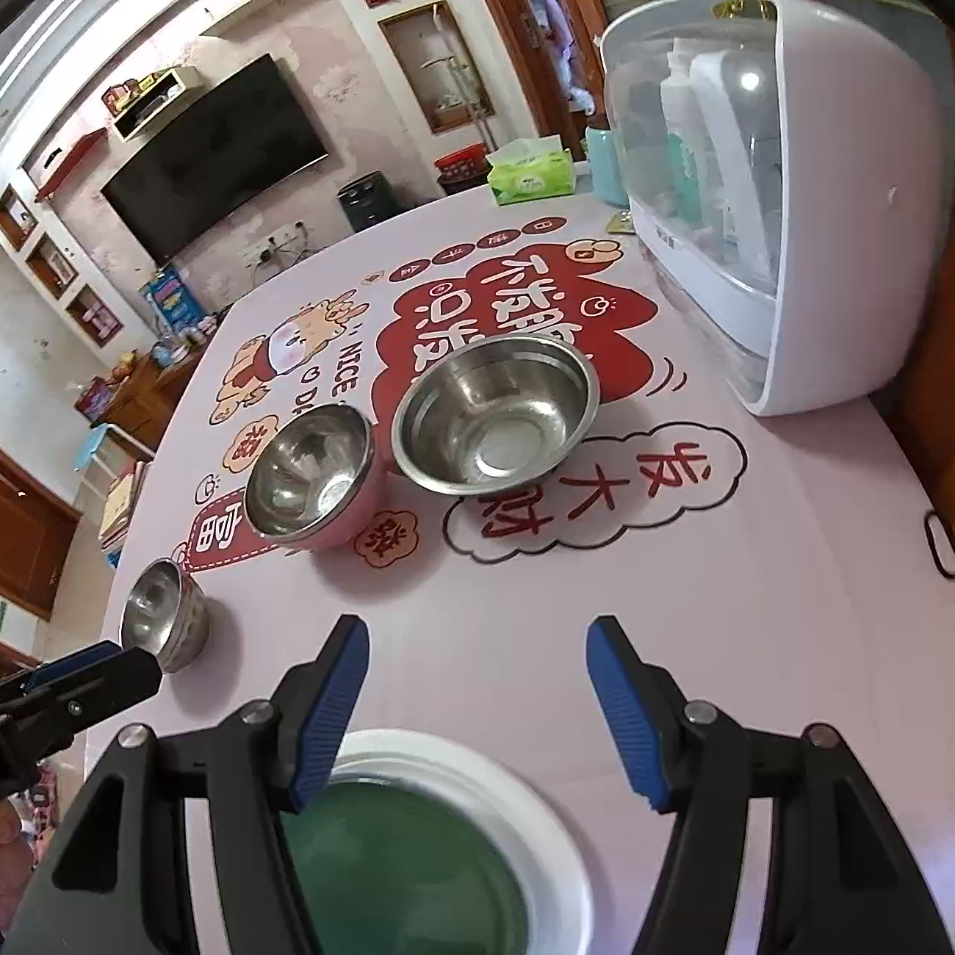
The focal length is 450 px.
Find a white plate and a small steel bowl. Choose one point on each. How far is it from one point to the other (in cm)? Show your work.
White plate: pixel (460, 777), depth ≈ 21.4 cm
Small steel bowl: pixel (505, 405), depth ≈ 35.7 cm
Offset across the image ≈ 23.2 cm
Depth offset = 35.7 - 21.4 = 14.3 cm
Distance = sqrt(offset across the image^2 + depth offset^2) = sqrt(23.2^2 + 14.3^2) = 27.3 cm
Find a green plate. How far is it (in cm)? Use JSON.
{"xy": [395, 873], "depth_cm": 17.8}
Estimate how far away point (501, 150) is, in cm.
55.4
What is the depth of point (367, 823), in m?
0.198
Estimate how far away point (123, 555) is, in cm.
49.5
